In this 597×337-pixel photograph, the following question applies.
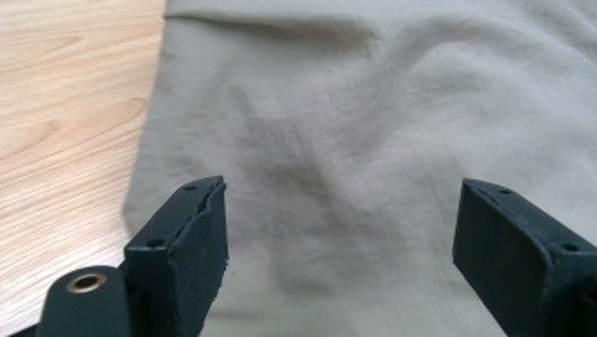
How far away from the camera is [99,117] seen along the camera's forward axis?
19.3 cm

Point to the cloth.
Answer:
(372,103)

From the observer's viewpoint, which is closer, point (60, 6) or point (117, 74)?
point (117, 74)

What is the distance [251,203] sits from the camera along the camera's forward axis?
15.8 centimetres

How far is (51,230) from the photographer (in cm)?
15.6

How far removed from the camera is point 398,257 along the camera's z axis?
15.0 cm

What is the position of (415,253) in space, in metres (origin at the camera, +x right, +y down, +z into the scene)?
(0.045, 0.033, 0.149)

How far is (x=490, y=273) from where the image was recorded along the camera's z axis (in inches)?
3.21

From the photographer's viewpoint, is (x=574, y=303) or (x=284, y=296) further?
(x=284, y=296)

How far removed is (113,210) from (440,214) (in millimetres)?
133

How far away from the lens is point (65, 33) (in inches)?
8.96

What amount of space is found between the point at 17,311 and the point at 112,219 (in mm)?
45

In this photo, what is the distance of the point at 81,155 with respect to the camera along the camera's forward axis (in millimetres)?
179

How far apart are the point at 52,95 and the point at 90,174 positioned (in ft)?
0.184

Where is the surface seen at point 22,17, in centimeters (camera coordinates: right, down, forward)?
(-16.2, -8.9, 23.2)

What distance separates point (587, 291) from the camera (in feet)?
0.210

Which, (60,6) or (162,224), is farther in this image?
(60,6)

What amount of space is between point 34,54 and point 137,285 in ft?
0.670
